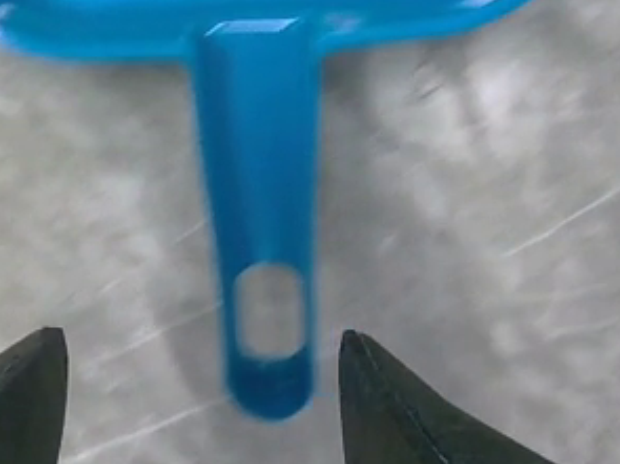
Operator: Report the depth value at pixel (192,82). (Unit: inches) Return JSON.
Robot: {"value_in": 5.9}
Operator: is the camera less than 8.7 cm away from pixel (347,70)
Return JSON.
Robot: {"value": false}
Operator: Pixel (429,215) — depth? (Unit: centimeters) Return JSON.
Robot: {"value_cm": 17.8}
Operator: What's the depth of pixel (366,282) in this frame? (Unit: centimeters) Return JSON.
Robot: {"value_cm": 18.4}
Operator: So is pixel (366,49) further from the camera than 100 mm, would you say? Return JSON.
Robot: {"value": true}
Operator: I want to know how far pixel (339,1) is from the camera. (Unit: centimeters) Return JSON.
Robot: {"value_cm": 15.4}
